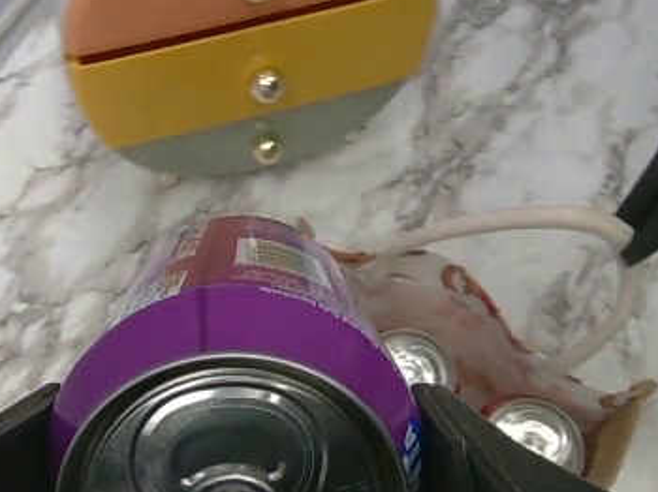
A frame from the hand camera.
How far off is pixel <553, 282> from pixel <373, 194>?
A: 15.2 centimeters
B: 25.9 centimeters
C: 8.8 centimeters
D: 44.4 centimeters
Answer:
A: 15.2 centimeters
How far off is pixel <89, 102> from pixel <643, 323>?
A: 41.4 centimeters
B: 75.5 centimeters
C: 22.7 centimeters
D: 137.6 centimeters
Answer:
A: 41.4 centimeters
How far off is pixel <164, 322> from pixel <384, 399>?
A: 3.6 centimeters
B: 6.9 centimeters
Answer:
A: 3.6 centimeters
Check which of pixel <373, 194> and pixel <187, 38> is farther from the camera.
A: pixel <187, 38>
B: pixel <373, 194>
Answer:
B: pixel <373, 194>
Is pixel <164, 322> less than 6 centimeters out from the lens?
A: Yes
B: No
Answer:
B: No
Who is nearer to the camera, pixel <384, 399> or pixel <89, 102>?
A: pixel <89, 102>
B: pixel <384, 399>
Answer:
B: pixel <384, 399>
